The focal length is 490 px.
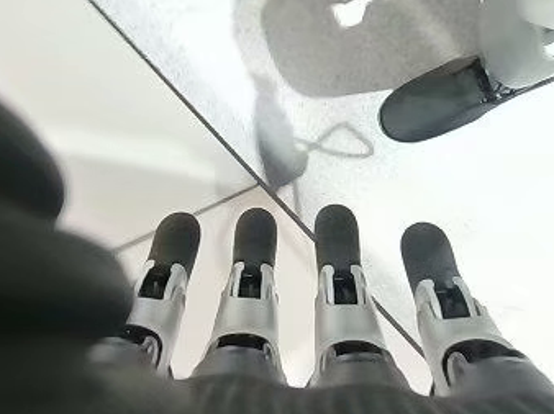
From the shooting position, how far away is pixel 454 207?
503 millimetres

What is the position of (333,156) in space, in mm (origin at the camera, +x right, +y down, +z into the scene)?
(59, -53, 519)

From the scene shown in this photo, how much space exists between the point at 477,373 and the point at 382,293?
449mm

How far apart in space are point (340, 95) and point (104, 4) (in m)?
0.284

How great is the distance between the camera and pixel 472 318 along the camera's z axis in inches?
3.84

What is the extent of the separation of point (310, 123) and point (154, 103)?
0.557 feet

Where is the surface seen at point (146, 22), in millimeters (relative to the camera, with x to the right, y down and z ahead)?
(-144, -204, 542)

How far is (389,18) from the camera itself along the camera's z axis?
48.7 centimetres

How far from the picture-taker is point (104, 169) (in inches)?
11.02

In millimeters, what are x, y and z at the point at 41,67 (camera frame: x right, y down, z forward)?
(-154, -91, 317)

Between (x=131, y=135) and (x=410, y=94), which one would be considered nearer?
(x=131, y=135)

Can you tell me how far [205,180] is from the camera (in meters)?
0.384

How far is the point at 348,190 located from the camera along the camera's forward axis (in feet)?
1.702

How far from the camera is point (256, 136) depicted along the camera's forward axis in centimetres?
53.2

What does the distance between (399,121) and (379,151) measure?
4.4 cm

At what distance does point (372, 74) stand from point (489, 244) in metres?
0.207

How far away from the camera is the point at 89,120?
0.311 m

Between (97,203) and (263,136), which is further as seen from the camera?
(263,136)

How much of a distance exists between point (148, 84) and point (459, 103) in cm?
27.9

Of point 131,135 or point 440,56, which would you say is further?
point 440,56

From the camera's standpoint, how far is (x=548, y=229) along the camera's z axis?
1.590ft
